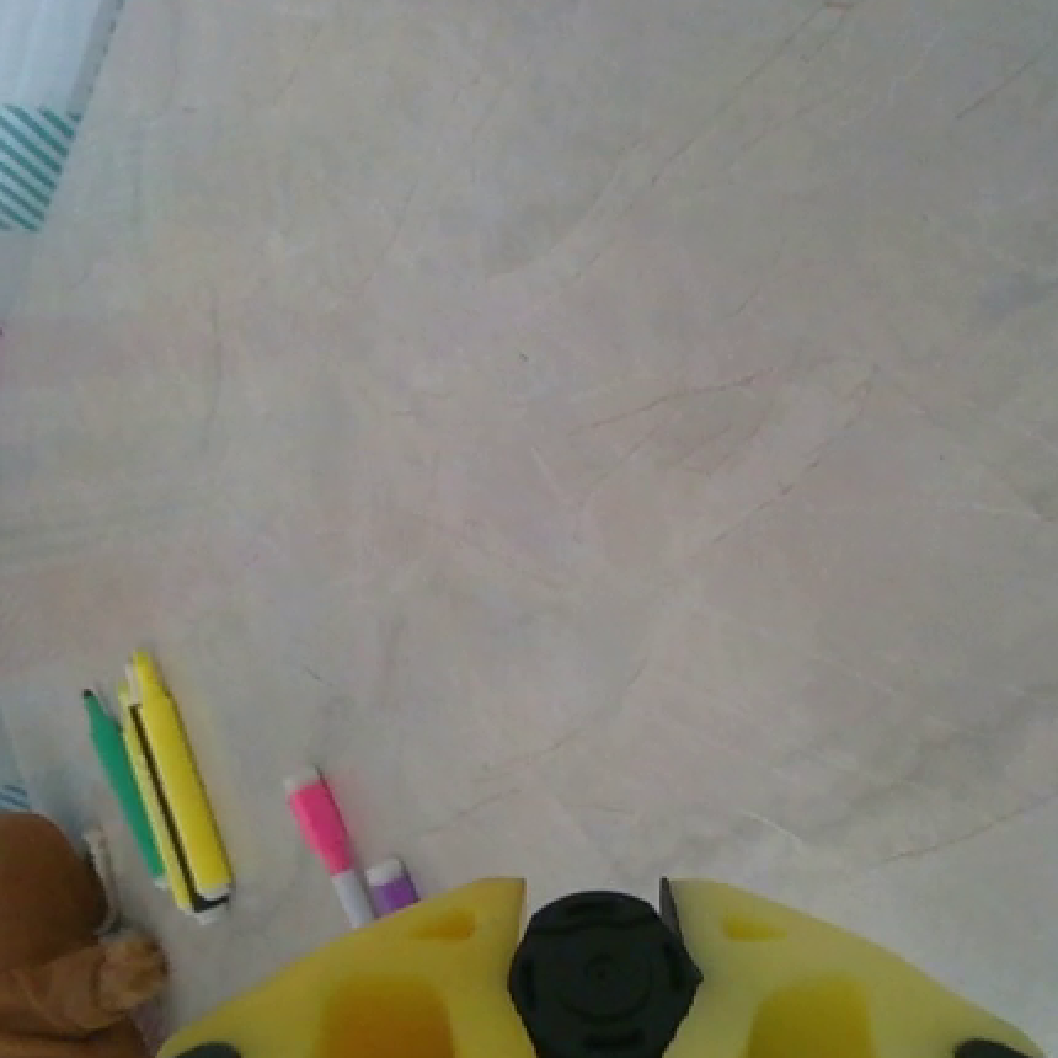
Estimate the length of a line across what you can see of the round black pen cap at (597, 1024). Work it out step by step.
Physical size ≈ 1.0 cm
Edge pixels: (525, 1024), (677, 1024)
Size in pixels = 677 − 525 = 152 px
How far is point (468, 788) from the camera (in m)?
0.303
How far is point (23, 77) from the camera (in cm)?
38.7
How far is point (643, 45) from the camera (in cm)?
19.8
